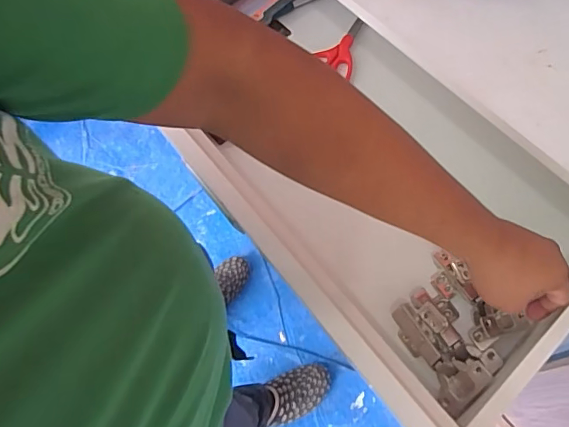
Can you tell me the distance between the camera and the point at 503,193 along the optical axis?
1.830ft

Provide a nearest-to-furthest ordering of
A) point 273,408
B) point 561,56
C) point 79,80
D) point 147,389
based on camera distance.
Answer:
point 79,80, point 147,389, point 561,56, point 273,408

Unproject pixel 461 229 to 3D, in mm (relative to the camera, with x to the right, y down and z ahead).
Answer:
(138, 13, 342)

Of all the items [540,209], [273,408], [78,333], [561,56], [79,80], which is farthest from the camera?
[273,408]

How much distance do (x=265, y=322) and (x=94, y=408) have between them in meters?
1.123

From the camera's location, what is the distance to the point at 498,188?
0.562 metres

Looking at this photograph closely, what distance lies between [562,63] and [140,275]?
44.6 cm

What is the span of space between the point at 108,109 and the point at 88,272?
8.8cm

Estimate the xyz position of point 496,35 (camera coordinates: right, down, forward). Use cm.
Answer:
(23.6, -19.8, 45.6)

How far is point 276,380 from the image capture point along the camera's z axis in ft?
4.104

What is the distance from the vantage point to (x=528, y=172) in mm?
541

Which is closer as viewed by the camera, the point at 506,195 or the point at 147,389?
the point at 147,389

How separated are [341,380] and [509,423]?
41.6 centimetres

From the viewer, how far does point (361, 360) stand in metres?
0.402

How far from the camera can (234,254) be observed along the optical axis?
4.692ft

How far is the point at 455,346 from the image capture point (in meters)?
0.465

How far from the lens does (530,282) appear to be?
361 millimetres

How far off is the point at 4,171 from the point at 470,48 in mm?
425

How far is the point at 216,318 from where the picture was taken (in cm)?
39.1

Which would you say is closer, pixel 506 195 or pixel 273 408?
pixel 506 195

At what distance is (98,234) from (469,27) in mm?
417

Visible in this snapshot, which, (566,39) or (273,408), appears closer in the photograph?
(566,39)

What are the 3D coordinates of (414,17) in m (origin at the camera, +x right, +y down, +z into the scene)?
(0.147, -0.224, 0.483)
